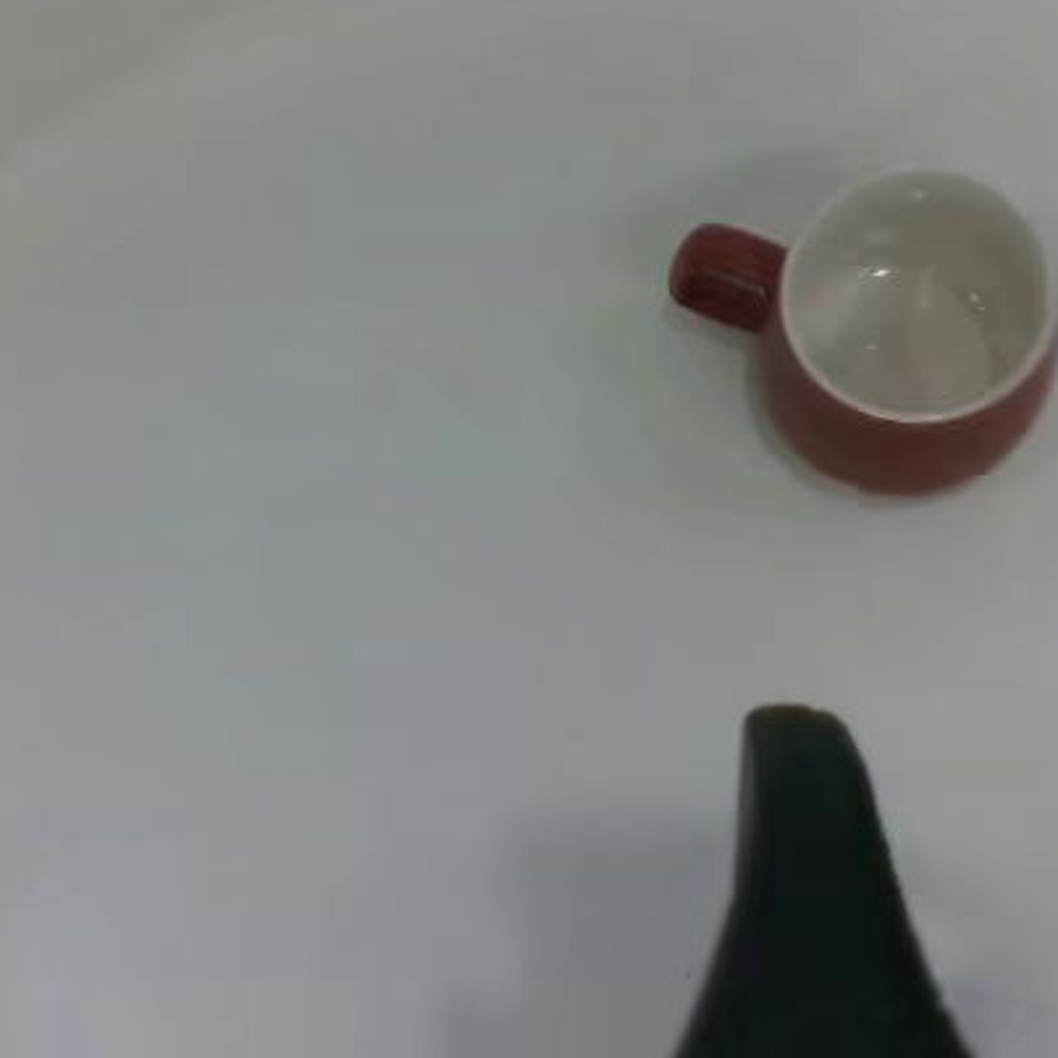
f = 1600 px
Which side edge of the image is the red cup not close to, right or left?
left
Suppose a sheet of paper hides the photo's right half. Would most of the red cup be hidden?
yes
